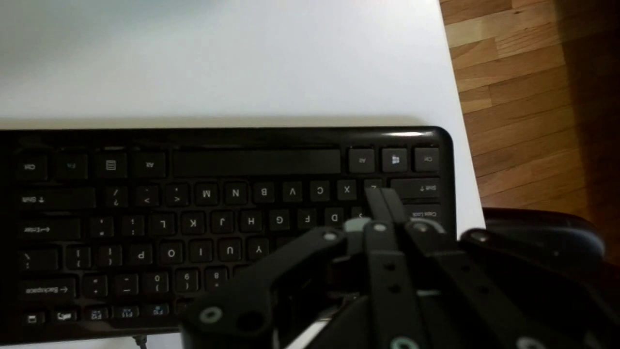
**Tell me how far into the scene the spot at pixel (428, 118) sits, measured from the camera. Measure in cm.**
about 26.6 cm

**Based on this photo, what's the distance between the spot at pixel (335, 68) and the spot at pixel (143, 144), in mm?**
about 143 mm

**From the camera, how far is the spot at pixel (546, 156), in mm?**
about 1047 mm

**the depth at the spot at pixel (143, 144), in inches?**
about 9.3 in

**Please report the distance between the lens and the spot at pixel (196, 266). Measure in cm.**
about 24.4 cm

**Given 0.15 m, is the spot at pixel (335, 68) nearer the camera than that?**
no

